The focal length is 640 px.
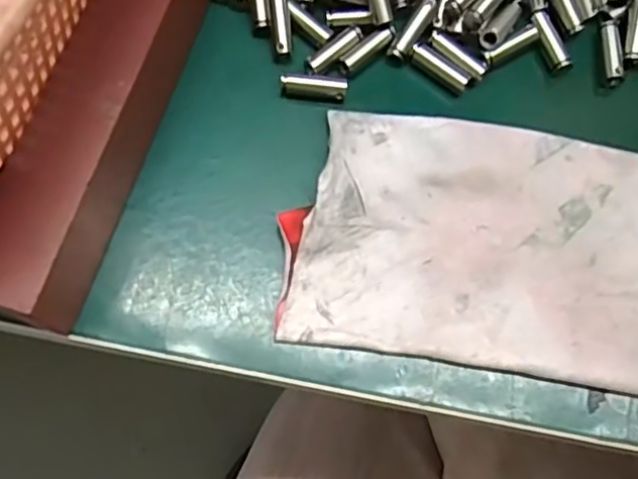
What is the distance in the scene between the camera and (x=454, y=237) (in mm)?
222

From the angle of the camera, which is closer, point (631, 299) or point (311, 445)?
point (631, 299)

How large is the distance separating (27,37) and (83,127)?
0.029m

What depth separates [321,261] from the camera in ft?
0.711

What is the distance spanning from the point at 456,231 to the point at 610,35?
0.101 metres

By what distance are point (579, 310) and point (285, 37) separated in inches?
5.59

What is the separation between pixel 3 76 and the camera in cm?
17.4

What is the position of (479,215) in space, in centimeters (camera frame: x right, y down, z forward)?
(5.6, -0.8, 22.5)

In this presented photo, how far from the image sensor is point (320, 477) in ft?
1.221

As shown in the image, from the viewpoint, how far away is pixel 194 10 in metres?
0.245

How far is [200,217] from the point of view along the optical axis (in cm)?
22.4

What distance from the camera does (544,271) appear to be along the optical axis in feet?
0.722

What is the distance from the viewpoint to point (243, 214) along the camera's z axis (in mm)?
224

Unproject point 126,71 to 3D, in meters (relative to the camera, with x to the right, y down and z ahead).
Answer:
(-0.060, -0.052, 0.196)

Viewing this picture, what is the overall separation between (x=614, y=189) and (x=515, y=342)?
0.222 feet

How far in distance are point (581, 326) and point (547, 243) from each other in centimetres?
3.0

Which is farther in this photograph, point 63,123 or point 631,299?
point 631,299

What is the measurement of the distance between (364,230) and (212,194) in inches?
2.20

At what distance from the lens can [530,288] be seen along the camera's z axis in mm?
218

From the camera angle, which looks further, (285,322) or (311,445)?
(311,445)

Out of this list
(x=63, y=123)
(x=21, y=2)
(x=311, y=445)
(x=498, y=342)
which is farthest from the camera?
(x=311, y=445)

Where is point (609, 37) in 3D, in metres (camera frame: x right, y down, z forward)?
(0.110, -0.077, 0.248)

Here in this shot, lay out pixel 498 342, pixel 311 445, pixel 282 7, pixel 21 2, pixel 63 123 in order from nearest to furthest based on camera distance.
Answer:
1. pixel 21 2
2. pixel 63 123
3. pixel 498 342
4. pixel 282 7
5. pixel 311 445
